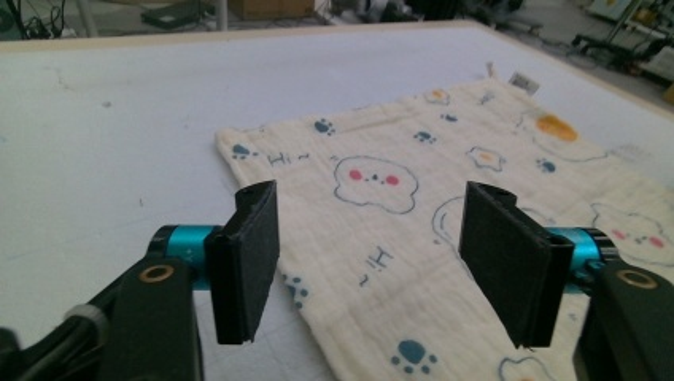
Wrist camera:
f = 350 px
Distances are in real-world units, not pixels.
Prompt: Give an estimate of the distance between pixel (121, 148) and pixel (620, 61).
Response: About 371 centimetres.

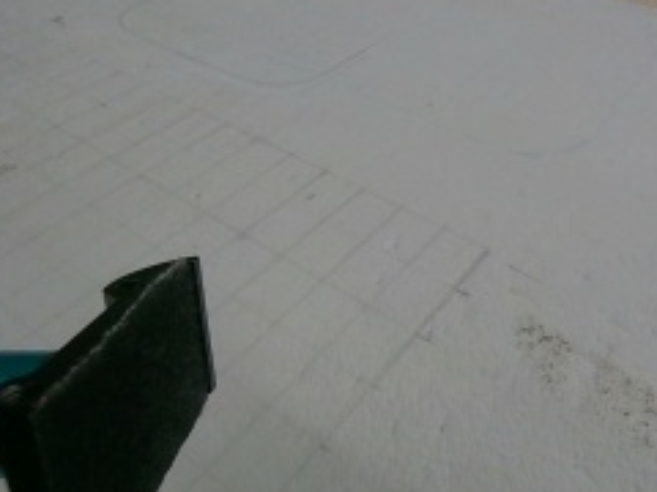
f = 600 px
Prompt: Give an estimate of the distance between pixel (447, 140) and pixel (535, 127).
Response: About 4 centimetres.

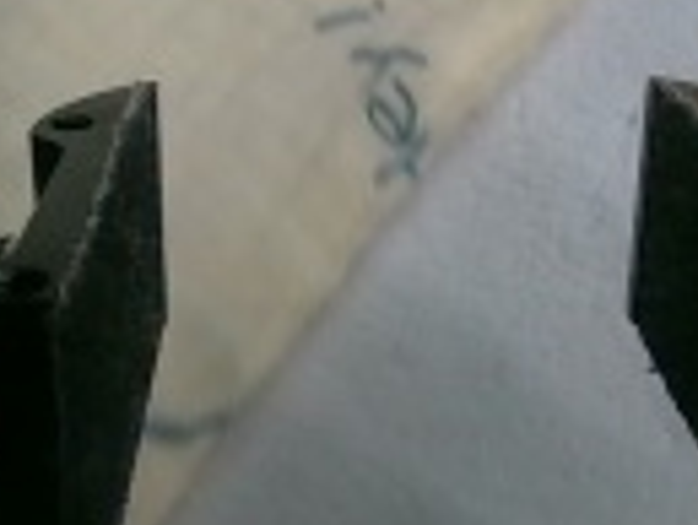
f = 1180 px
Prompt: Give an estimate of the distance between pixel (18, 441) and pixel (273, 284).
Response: About 7 centimetres.

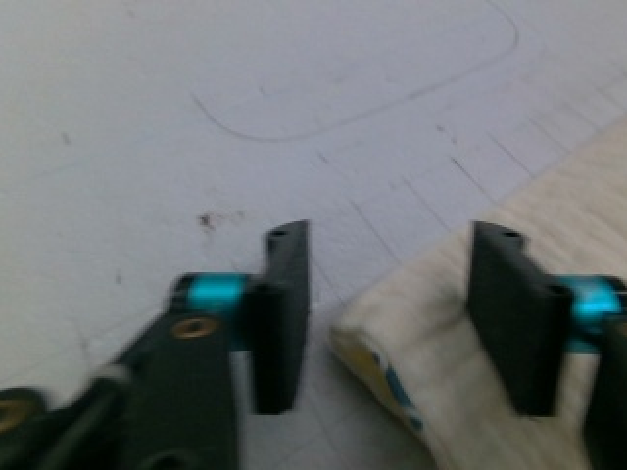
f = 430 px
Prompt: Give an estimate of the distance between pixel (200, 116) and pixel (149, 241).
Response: About 5 centimetres.

